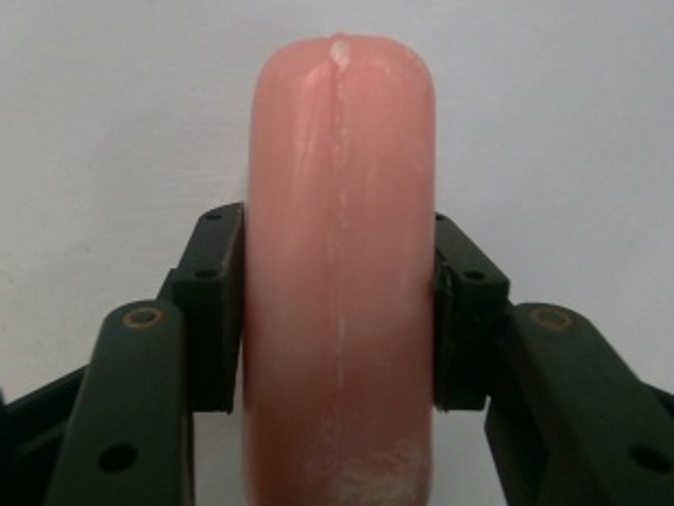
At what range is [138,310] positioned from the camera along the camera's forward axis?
7.4cm

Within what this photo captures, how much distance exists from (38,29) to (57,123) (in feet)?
0.081

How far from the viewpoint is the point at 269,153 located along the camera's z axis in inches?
3.13

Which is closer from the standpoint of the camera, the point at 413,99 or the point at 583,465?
the point at 583,465

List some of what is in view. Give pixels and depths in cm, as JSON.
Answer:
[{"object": "smooth pink sausage-shaped toy", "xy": [337, 267], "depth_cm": 7.7}]

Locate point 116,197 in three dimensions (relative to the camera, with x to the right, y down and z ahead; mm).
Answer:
(-56, -14, 114)

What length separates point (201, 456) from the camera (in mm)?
114

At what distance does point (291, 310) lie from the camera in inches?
3.07

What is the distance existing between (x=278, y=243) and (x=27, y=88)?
0.278 feet

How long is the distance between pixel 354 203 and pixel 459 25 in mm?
85

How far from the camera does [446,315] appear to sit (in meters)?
0.081

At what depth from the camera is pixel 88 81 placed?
114mm

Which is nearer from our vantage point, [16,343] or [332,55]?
[332,55]

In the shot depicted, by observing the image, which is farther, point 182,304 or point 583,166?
point 583,166

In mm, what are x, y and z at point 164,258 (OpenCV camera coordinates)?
(-44, 1, 116)

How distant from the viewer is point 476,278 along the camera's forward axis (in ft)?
0.268

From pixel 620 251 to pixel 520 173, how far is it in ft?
0.119

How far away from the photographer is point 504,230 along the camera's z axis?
0.439 ft
